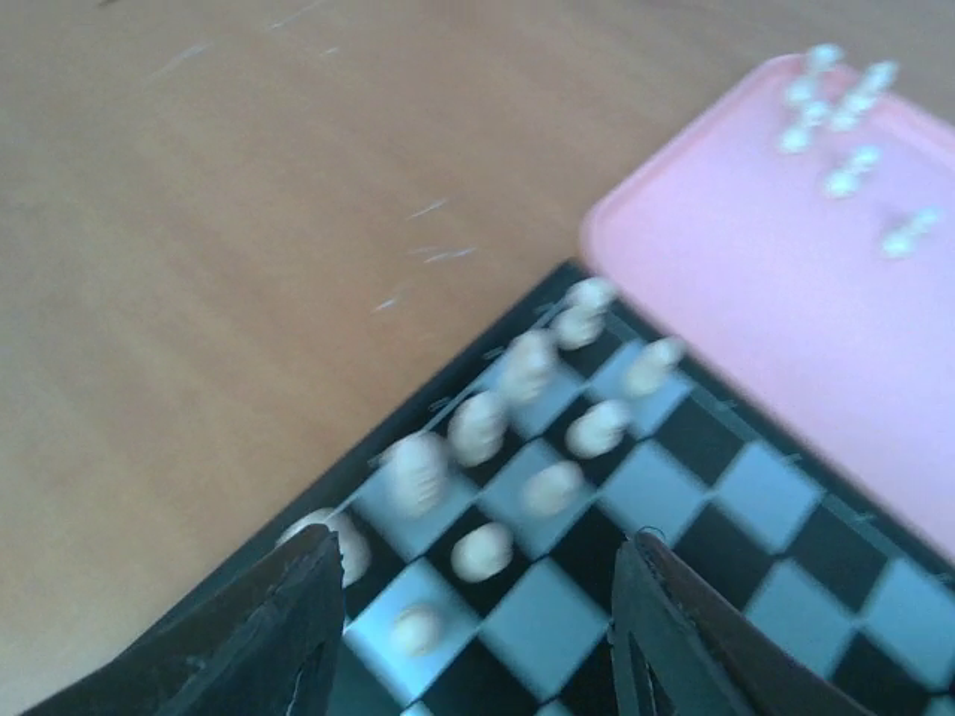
**Question:** In tool terms, how much left/right and up/down until the tool tip points at the board at (x=816, y=567), in inches?
**Answer:** 4.8 in to the right and 3.6 in down

**Question:** Hey, is the hand aimed at the pink tray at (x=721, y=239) to within about 2 in? Yes or no?
**Answer:** No

**Question:** Quick check: fingertips to the board at (x=816, y=567), along the approach axis, how far, in inches?
**Answer:** 3.6 in

**Question:** What's the camera's distance to the pink tray, in inches?
**Answer:** 11.6 in

